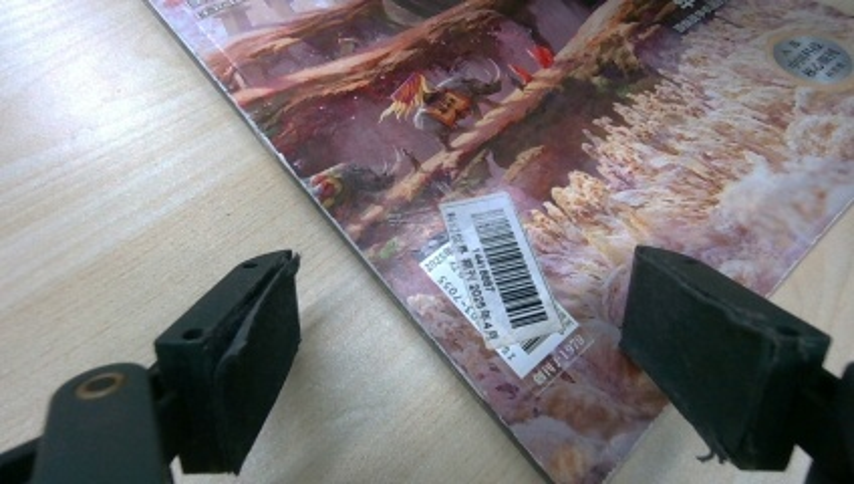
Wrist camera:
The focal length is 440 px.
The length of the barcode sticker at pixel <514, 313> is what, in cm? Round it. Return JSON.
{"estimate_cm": 4}
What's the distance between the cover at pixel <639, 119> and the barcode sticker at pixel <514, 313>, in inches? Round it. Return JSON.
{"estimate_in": 3}
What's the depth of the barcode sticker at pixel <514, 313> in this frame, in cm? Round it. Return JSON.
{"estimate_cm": 10}
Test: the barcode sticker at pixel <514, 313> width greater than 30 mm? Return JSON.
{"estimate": false}
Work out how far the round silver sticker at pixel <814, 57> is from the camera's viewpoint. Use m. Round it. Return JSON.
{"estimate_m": 0.15}
